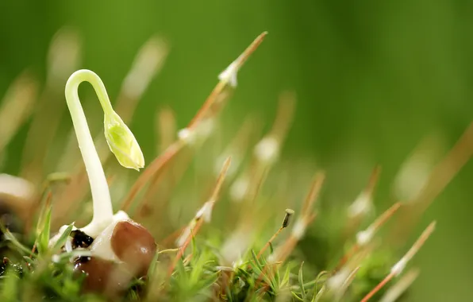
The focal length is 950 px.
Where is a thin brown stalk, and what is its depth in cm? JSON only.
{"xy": [190, 126], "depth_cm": 15.3}
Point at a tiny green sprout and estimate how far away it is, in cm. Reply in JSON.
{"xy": [90, 152], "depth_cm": 13.4}
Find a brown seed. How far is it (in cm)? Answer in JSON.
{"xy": [103, 276], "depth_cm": 12.4}
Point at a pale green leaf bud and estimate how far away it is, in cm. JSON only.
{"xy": [122, 142], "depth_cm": 13.6}
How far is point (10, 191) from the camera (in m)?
0.152
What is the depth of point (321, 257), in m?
0.180
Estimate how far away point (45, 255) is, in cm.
12.6
